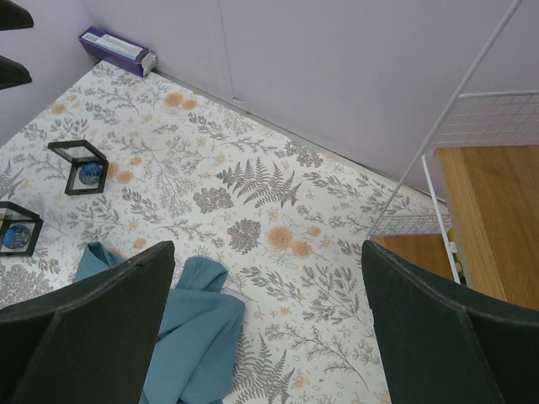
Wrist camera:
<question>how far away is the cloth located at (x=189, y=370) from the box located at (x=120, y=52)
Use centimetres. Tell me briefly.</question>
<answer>Around 65.9 centimetres, point to point.</answer>
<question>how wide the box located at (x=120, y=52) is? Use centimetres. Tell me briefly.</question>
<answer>Roughly 6.0 centimetres.</answer>
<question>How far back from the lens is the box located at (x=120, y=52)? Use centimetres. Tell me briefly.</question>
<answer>71.4 centimetres from the camera.</answer>
